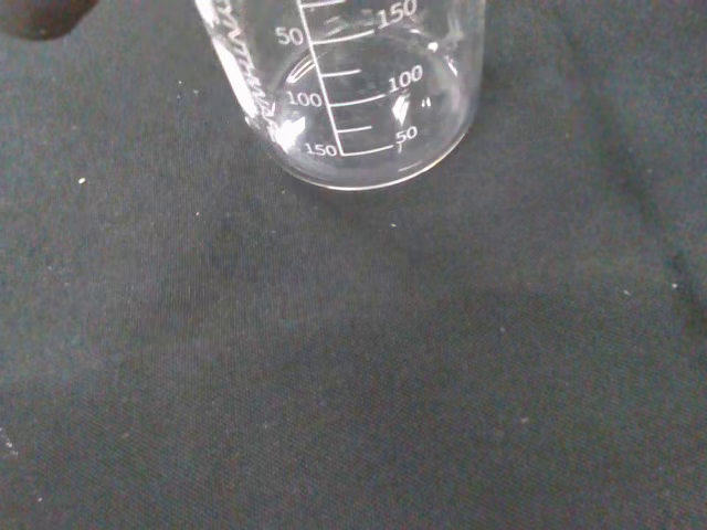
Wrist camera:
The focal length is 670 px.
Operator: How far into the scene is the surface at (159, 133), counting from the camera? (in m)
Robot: The camera is 0.192 meters from the surface at (159, 133).
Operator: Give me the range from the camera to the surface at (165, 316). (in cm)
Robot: Approximately 16.4 centimeters.
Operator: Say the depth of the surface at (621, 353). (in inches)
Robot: About 5.7 inches.
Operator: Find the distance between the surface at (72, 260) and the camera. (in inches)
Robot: Somewhere near 6.9 inches.
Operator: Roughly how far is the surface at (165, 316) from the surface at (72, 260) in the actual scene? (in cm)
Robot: About 3.2 centimeters.
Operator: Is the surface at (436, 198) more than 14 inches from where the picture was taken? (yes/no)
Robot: No.
